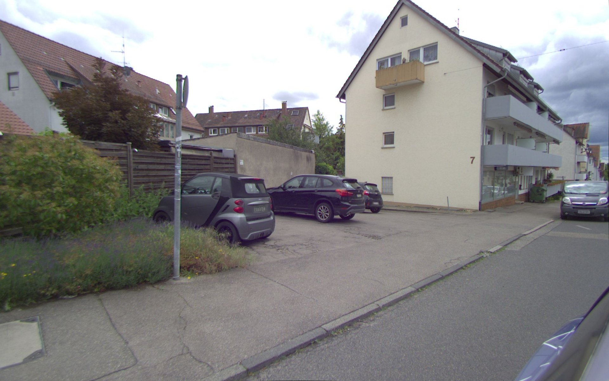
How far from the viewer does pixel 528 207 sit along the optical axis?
20704mm

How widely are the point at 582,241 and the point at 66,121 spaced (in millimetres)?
14260

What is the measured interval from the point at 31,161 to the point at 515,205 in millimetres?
26006

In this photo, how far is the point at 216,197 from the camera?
6.64 meters

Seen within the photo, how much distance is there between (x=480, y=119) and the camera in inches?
735

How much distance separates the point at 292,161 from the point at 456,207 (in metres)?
10.7

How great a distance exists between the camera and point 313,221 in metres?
10.5

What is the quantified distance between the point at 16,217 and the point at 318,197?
7.72 m

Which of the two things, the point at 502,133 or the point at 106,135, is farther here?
the point at 502,133

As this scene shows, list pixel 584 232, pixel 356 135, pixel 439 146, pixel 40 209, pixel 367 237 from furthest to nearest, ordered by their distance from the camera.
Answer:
pixel 356 135, pixel 439 146, pixel 584 232, pixel 367 237, pixel 40 209

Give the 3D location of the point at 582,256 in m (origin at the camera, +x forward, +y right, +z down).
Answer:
(6.85, 6.13, 1.46)

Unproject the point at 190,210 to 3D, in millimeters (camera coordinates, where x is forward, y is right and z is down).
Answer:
(6906, -2416, 486)

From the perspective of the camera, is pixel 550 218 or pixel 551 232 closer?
pixel 551 232

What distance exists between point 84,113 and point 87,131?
43 cm

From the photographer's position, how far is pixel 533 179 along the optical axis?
3070cm

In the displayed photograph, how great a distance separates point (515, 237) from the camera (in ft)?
30.0

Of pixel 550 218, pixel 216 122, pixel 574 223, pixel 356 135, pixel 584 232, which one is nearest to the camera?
pixel 584 232

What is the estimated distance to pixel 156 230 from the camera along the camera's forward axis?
4837mm

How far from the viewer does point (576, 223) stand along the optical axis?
13003 mm

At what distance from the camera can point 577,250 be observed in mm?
7574

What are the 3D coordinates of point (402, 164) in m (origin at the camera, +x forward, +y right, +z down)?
(22.33, 7.23, -1.50)

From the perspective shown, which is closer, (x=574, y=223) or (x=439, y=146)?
(x=574, y=223)

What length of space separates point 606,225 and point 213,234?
50.5ft
